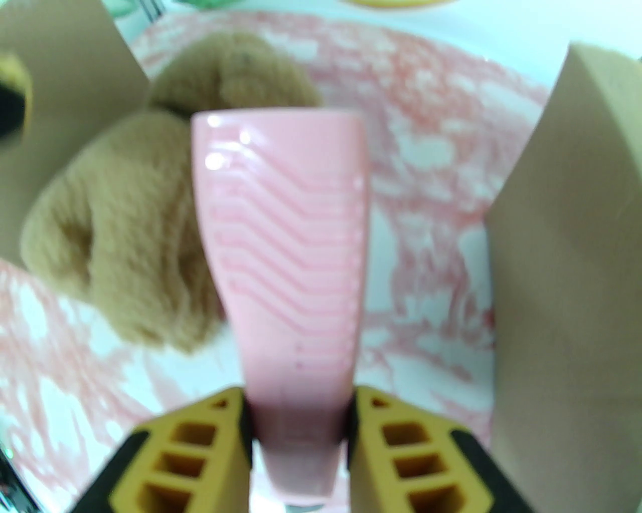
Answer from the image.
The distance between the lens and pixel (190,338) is 0.188 m.
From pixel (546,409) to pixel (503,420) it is 0.060 m.
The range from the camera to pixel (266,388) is 0.075 m.
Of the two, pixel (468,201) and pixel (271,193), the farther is pixel (468,201).
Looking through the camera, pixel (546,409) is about 0.102 m away.
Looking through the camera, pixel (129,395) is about 0.217 m away.
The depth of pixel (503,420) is 0.151 m.
